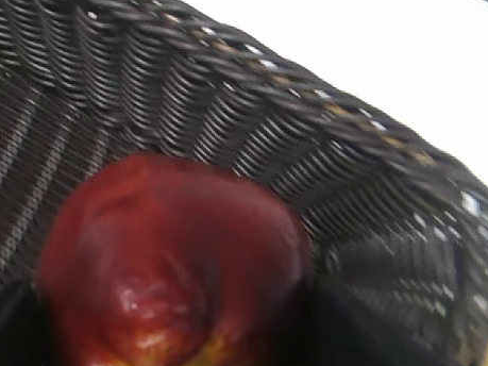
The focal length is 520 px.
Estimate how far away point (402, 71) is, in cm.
27.2
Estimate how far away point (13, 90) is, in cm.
28.4
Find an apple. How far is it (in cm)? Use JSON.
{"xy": [172, 318], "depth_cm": 8.9}
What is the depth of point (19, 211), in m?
0.280
